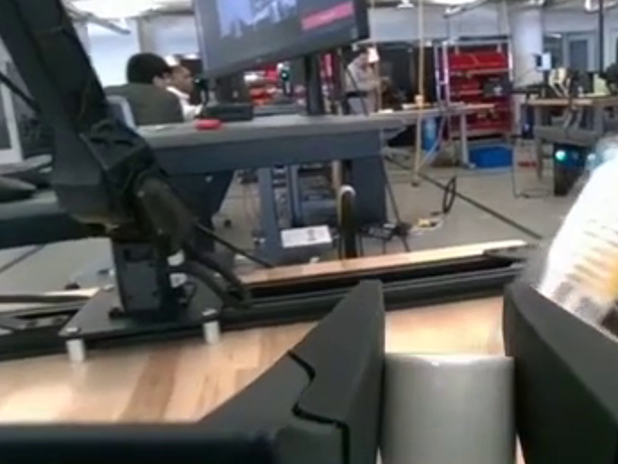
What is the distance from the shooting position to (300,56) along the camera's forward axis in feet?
3.13

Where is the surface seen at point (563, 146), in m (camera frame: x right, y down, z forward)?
(2.251, -0.761, 4.851)

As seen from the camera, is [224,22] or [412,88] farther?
[412,88]

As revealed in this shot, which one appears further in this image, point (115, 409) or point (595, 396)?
point (115, 409)

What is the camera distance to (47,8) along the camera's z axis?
430mm

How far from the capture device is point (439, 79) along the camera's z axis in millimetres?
5367

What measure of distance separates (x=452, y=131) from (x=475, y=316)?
5.46 meters

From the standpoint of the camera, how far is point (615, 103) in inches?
189.04

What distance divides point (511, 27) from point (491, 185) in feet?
4.92

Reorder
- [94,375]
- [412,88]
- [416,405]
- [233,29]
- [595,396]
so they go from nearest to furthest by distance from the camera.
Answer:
[595,396], [416,405], [94,375], [233,29], [412,88]

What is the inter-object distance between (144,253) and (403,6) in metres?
5.24

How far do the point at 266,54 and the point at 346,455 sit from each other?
1058 millimetres

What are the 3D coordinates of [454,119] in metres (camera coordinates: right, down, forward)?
(1.456, -1.131, 5.629)

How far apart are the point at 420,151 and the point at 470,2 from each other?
1500 millimetres

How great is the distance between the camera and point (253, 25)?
1.08m

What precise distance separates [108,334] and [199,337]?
0.07 metres

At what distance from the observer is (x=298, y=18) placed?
3.056ft

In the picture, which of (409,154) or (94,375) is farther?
(409,154)

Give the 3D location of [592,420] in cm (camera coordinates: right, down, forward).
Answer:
(3.2, 2.2, 6.3)

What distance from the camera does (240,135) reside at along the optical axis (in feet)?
3.11

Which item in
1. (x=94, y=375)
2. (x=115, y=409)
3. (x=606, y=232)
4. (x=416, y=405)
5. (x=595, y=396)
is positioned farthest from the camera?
(x=94, y=375)

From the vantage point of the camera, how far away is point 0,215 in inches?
34.90

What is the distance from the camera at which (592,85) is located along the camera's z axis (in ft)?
16.38
